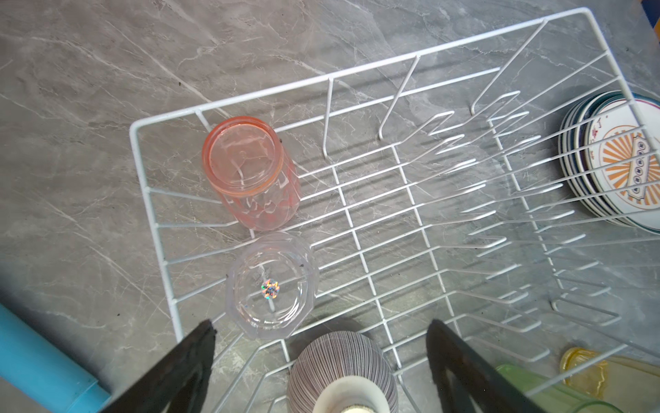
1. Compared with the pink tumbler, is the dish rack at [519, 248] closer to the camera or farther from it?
farther
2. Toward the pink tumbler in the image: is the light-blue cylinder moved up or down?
up
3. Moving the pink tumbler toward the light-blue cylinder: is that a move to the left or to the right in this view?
left
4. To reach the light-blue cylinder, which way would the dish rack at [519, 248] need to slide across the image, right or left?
left
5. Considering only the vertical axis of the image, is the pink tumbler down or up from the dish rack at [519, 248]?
up
